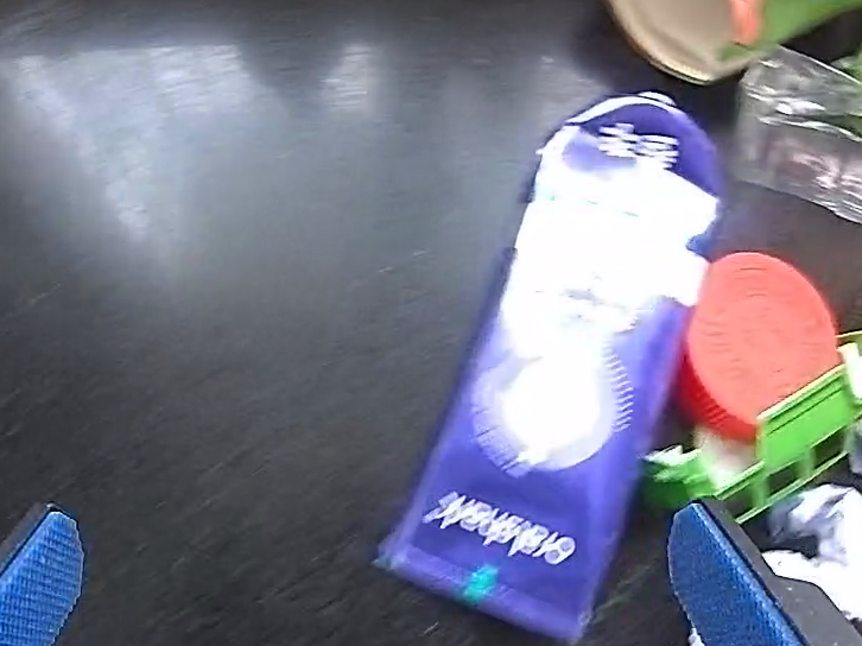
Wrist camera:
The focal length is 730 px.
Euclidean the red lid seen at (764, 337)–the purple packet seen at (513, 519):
9 cm
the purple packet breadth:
5 cm
